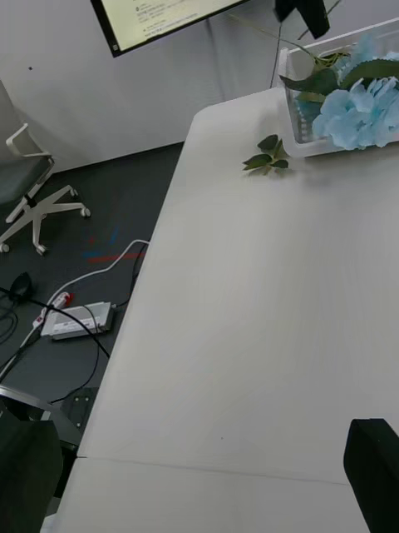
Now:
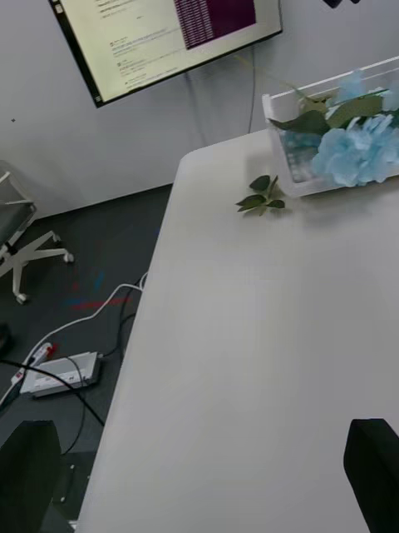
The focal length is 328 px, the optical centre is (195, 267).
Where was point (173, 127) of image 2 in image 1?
[192, 79]
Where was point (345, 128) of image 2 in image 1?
[348, 90]
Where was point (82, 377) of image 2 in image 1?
[97, 324]
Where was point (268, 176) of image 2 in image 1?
[276, 136]
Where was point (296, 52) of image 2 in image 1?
out of view
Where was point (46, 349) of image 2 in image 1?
[64, 297]
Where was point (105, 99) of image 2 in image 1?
[122, 48]
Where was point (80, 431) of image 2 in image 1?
[94, 371]
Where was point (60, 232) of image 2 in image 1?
[77, 187]
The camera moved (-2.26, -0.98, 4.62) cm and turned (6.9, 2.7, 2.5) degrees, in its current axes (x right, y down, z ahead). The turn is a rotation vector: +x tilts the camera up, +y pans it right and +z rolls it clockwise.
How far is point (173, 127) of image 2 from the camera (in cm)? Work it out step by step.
In image 1: (192, 79)
Lens distortion: small
With the camera's turn undone = (192, 79) rotated by (-6.9, -2.7, -2.5) degrees = (170, 129)
Shift in x = 170 - 173 = -3 px, too small to triangulate
Depth ~ 218.2 cm
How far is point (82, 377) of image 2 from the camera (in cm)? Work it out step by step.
In image 1: (97, 324)
Lens distortion: small
With the camera's turn undone = (97, 324) rotated by (-6.9, -2.7, -2.5) degrees = (80, 372)
Shift in y = 372 - 377 = -5 px, too small to triangulate
Depth ~ 135.1 cm
